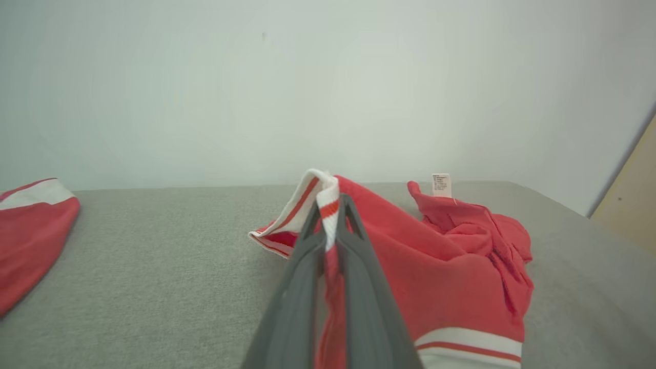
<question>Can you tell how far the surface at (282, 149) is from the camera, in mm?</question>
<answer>~588 mm</answer>
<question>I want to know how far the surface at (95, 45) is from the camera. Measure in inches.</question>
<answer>~16.4 in</answer>
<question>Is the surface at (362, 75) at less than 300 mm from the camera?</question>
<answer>No</answer>
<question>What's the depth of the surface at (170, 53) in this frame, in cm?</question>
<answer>~45.2 cm</answer>
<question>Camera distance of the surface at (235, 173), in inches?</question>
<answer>~22.9 in</answer>
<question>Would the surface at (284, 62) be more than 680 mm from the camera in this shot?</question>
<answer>No</answer>
